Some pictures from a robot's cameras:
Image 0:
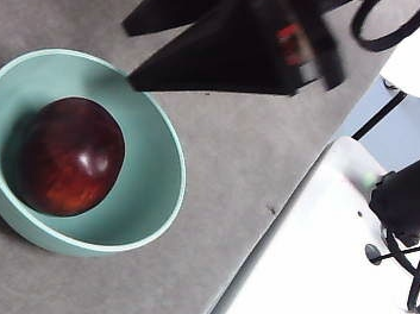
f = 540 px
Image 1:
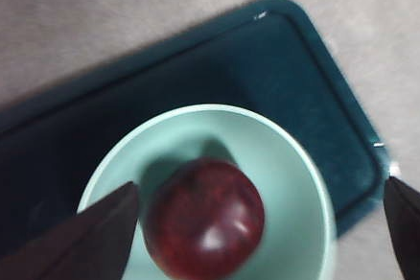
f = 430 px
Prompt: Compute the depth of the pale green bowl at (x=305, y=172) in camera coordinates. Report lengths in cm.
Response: About 23.0 cm

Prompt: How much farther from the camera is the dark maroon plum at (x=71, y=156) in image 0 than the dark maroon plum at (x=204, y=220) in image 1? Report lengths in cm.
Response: 6.8 cm

